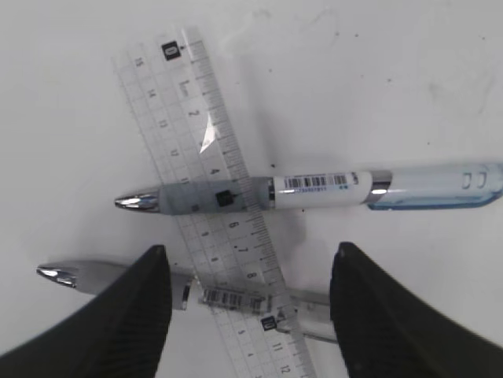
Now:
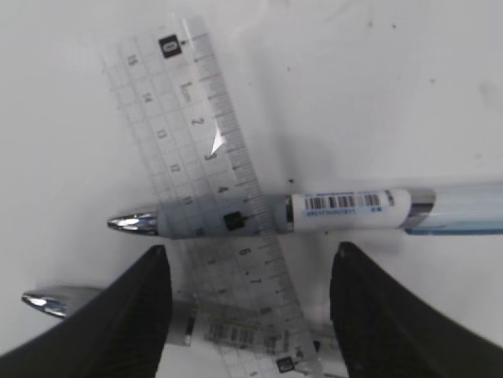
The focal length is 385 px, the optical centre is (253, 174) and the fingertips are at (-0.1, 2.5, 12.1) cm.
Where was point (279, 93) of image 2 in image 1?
[262, 90]
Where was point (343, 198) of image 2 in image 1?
[316, 178]
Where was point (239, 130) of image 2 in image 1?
[228, 120]
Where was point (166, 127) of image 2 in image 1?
[167, 118]
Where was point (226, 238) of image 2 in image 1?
[218, 213]
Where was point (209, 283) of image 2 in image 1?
[203, 252]
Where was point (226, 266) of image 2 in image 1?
[218, 237]
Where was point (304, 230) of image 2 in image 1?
[284, 206]
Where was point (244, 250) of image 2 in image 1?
[233, 223]
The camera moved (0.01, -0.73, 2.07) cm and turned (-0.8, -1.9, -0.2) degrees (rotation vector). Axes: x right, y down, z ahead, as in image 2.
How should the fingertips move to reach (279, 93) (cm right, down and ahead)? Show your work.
Same point in image 1: (262, 90)
Lens distortion: small
Corrected for the turn = (262, 90) rotated by (0.8, 1.9, 0.2) degrees = (275, 84)
Shift in y = 84 - 93 = -9 px, too small to triangulate
Estimated depth: about 11.4 cm
Right of the camera = (x - centre x) * depth / focal length = (279 - 253) * 11.4 / 385 = 0.8 cm
Down from the camera = (y - centre y) * depth / focal length = (93 - 174) * 11.4 / 385 = -2.4 cm
From the fingertips = (right, down, depth) - fingertips = (0.8, -2.4, 11.4) - (-0.1, 2.5, 12.1) = (0.9, -4.9, -0.7) cm
If I closed now, would that point be between the fingertips? no
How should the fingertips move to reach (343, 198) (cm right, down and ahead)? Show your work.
Same point in image 1: (316, 178)
Lens distortion: small
Corrected for the turn = (316, 178) rotated by (0.8, 1.9, 0.2) degrees = (329, 173)
Shift in y = 173 - 198 = -25 px
Pixels from centre = 173 - 174 = -1 px
Depth = (focal length * move down - pixels from centre * move ahead) / shift = (385 * (-0.73) - (-1) * 2.07) / (-25) = (-281.05 - (-2.07)) / (-25) = -278.98 / (-25) = 11.2 cm
Right of the camera = (x - centre x) * depth / focal length = (343 - 253) * 11.2 / 385 = 2.6 cm
Down from the camera = (y - centre y) * depth / focal length = (198 - 174) * 11.2 / 385 = 0.7 cm
From the fingertips = (right, down, depth) - fingertips = (2.6, 0.7, 11.2) - (-0.1, 2.5, 12.1) = (2.7, -1.8, -0.9) cm
If I closed now, would that point be between the fingertips? no
